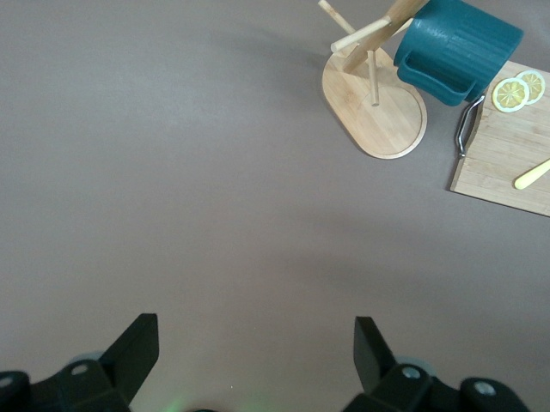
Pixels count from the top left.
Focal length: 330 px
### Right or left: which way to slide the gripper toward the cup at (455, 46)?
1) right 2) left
1

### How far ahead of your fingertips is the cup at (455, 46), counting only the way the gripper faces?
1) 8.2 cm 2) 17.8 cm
2

